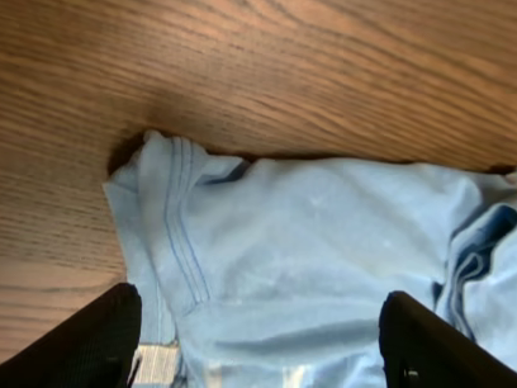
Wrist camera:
For this frame, decide whether the end effector is aligned with the blue cloth at (275, 246) to within 4.1 cm. -> no
